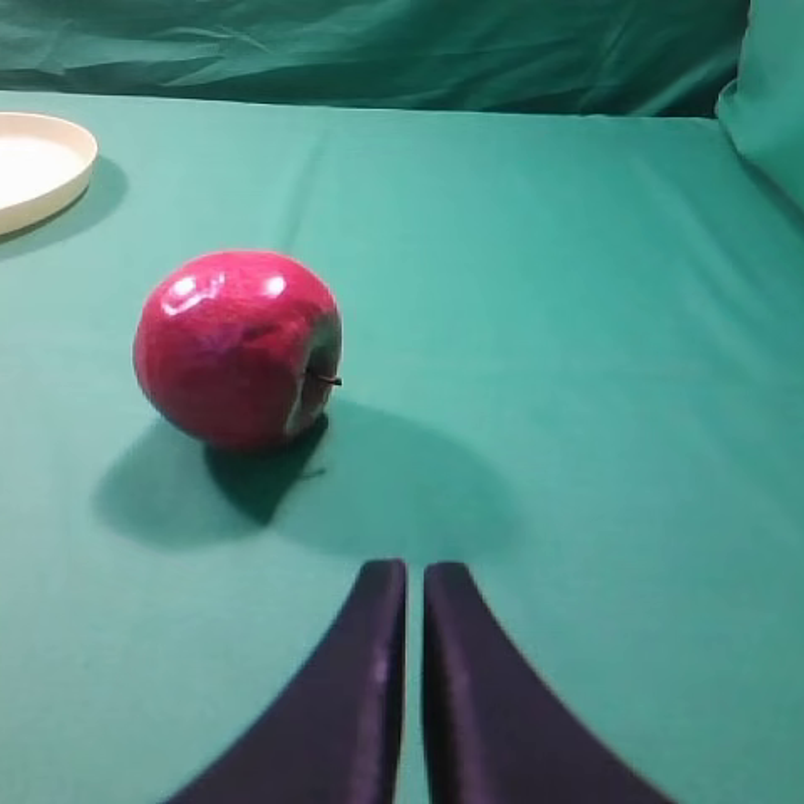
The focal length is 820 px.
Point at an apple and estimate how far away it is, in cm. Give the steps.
Pixel: (237, 349)
Edge pixels: (134, 350), (340, 350)
Span in pixels = 340 - 134 = 206 px
True span ≈ 7.9 cm
Distance = focal length * true span / span in pixels = 820 * 7.9 / 206 = 31.4 cm
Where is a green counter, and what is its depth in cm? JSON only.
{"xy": [628, 421], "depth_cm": 36.4}
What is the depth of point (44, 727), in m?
0.25
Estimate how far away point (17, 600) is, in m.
0.29
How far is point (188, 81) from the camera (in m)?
0.71
